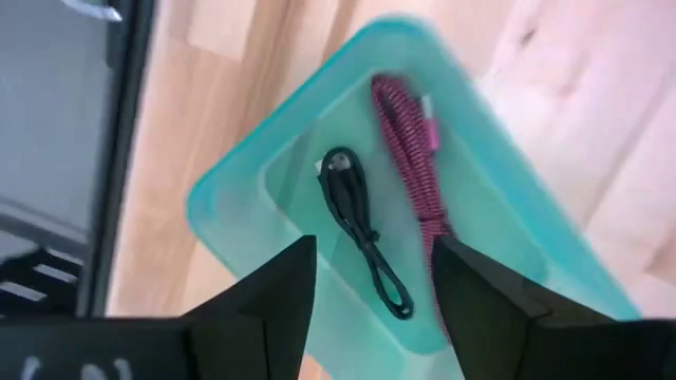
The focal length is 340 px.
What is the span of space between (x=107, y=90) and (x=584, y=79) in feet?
0.893

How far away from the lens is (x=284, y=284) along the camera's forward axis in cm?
7.1

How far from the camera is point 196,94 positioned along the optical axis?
7.90 inches

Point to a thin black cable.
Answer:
[359, 228]

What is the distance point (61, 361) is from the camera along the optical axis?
3.4cm

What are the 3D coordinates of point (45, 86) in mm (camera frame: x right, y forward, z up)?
(-184, 209, 65)

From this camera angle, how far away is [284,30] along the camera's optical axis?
186 millimetres

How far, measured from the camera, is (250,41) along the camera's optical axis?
18.9 centimetres

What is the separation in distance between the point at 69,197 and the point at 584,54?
32.4cm

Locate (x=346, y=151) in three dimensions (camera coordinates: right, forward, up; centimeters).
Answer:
(0.3, 19.6, 2.3)

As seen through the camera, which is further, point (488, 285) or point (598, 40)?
point (598, 40)

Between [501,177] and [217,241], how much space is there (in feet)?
0.595

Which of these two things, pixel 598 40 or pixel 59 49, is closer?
pixel 598 40

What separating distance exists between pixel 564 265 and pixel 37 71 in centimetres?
34.3

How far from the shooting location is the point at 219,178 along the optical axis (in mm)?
213

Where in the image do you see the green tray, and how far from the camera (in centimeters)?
(243, 181), 21.2 centimeters

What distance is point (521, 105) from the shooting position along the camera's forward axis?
18.4 centimetres

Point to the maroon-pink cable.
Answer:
(407, 148)

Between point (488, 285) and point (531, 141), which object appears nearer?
point (488, 285)

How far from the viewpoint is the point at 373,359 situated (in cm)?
23.6
